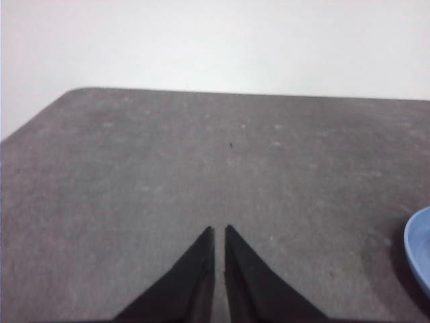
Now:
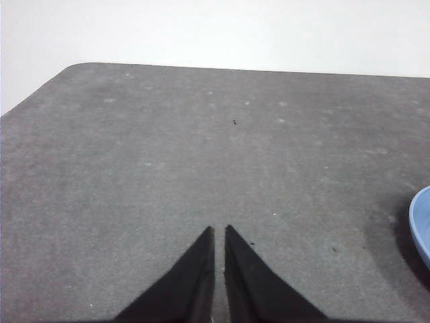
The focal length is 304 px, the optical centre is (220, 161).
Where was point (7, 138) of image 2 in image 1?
[6, 164]
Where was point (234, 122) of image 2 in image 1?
[231, 145]
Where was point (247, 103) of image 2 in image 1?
[243, 126]
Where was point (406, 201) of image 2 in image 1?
[401, 224]
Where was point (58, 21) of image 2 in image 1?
[59, 48]
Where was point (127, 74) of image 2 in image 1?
[126, 98]
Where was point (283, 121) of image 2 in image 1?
[278, 144]
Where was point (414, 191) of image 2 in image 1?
[409, 214]
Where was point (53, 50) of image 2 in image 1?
[53, 76]
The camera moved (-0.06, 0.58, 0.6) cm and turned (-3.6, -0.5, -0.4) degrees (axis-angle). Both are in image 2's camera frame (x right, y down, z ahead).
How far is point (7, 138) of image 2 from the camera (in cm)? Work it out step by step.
Same point in image 1: (6, 164)
Lens distortion: small
Corrected for the turn = (6, 164) rotated by (3.6, 0.5, 0.4) degrees = (10, 143)
Shift in y = 143 - 138 = 5 px, too small to triangulate
Depth: about 40.4 cm
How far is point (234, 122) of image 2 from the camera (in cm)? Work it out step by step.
Same point in image 1: (231, 145)
Lens distortion: small
Corrected for the turn = (231, 145) rotated by (3.6, 0.5, 0.4) degrees = (234, 126)
Shift in y = 126 - 122 = 4 px, too small to triangulate
Depth: about 48.2 cm
